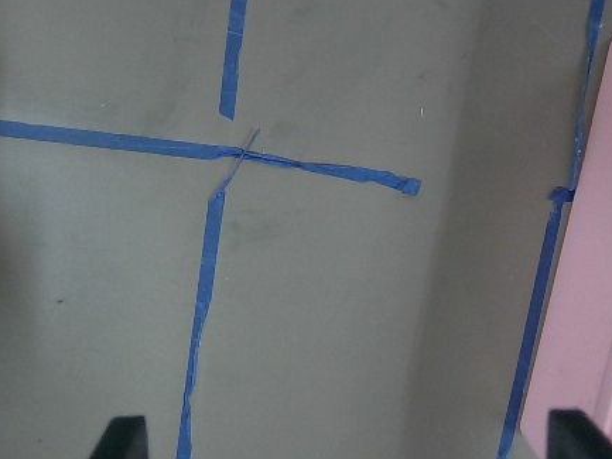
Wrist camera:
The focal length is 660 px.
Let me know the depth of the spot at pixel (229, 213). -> 42.9 cm
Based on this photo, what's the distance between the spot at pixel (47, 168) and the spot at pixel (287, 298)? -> 17.7 cm
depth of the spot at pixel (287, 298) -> 44.9 cm
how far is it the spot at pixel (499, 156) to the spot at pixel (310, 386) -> 20.6 cm
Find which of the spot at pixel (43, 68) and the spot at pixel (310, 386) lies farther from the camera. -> The spot at pixel (310, 386)
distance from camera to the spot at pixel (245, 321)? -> 44.8 cm
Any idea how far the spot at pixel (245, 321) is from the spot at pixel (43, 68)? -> 20.7 cm
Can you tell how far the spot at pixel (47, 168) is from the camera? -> 40.5 cm
